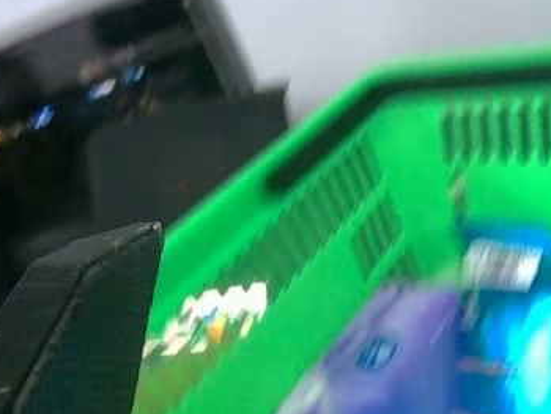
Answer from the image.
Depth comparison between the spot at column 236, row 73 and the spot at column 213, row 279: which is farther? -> the spot at column 236, row 73
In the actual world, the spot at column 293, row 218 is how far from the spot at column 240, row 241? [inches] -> 1.5 inches
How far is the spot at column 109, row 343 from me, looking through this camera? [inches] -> 3.2 inches
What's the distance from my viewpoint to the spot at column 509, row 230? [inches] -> 14.2 inches
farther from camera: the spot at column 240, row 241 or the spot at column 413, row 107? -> the spot at column 413, row 107
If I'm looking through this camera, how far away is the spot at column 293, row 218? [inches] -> 13.5 inches
